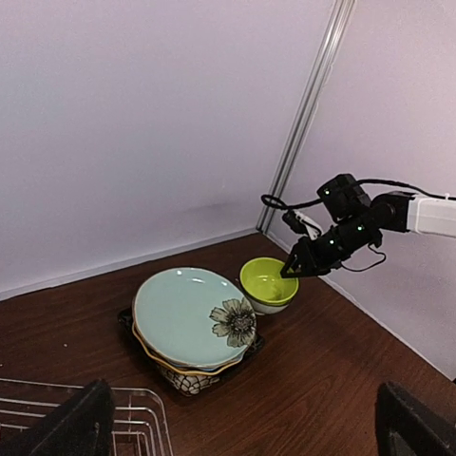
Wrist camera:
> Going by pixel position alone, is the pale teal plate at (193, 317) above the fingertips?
yes
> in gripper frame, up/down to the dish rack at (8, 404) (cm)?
24.6 centimeters down
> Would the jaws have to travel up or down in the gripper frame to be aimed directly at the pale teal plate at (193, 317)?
down
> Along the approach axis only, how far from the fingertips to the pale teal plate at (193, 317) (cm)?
33.6 centimeters
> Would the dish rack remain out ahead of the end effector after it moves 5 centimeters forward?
yes
